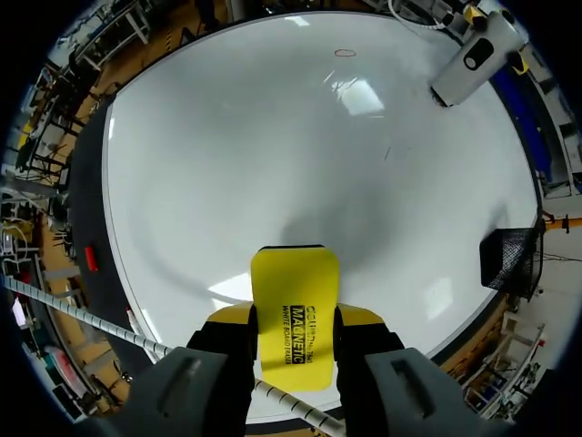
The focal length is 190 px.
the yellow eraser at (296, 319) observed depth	4 in
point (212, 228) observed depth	7 in
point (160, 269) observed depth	6 in
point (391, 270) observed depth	7 in
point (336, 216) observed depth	7 in
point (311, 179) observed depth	7 in
